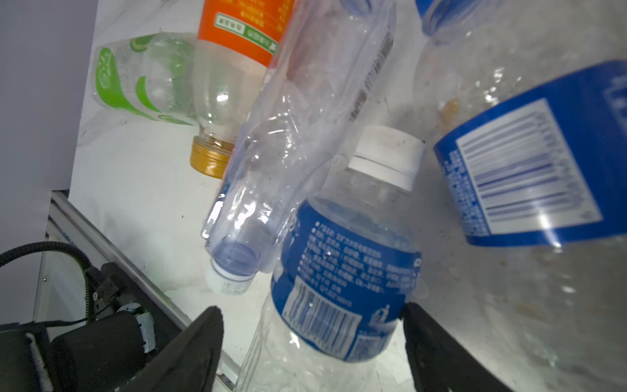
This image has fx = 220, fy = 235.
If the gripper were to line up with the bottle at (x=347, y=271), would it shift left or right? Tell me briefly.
Right for the bottle at (x=347, y=271).
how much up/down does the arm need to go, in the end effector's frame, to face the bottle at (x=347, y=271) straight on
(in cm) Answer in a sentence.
Nudge it 2.6 centimeters up.
